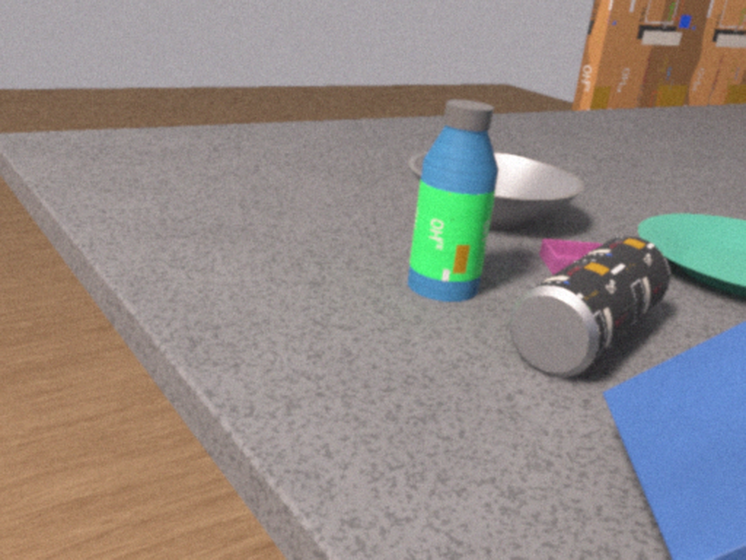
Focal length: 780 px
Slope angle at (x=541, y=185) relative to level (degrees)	47 degrees
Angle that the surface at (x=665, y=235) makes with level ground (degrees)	24 degrees
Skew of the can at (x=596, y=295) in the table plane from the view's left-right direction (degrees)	53 degrees
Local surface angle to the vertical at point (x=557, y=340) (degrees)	0 degrees
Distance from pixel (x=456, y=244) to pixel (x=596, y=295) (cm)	10.6 centimeters
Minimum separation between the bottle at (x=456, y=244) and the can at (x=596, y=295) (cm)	5.3 centimeters
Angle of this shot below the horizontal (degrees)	23 degrees
